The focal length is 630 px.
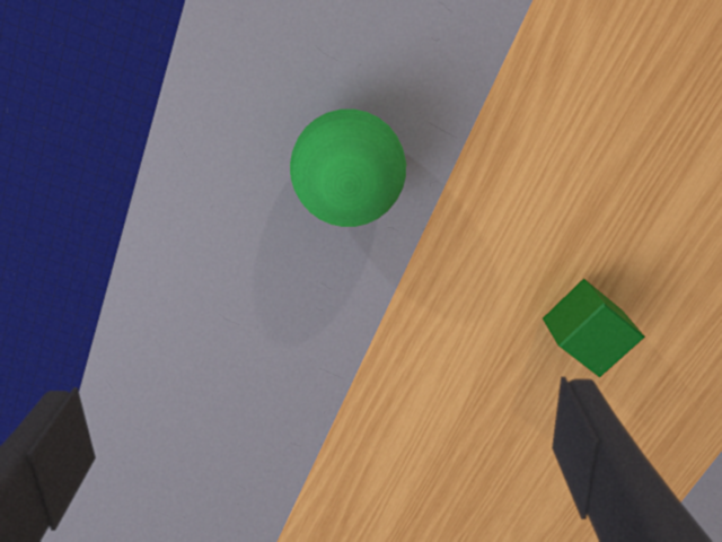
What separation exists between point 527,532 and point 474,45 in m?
0.331

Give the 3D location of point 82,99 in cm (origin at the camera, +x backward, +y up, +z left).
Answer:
(-93.4, 25.5, 41.4)

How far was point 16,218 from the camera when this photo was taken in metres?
1.008

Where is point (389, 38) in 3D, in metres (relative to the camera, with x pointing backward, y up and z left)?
(-0.309, 0.114, -0.014)

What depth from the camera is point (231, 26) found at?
1.003ft

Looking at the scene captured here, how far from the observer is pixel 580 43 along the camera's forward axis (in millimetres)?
311

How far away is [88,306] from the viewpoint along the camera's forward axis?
1074 mm

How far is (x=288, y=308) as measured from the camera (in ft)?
1.210

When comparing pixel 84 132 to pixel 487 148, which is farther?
pixel 84 132

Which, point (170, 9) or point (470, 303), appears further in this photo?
point (170, 9)

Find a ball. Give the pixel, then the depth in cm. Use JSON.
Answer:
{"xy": [348, 167], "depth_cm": 27.8}

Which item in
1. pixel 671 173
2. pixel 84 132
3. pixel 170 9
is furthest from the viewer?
pixel 84 132

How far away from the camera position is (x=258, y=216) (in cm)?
34.5

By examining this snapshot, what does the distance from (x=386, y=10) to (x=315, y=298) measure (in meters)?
0.160

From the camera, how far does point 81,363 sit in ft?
3.673

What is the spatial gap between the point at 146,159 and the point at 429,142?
0.150 metres

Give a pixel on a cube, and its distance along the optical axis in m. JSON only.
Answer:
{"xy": [592, 329], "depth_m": 0.339}

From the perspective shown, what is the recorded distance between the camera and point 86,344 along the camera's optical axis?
3.624 ft

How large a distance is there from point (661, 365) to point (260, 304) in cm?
25.0
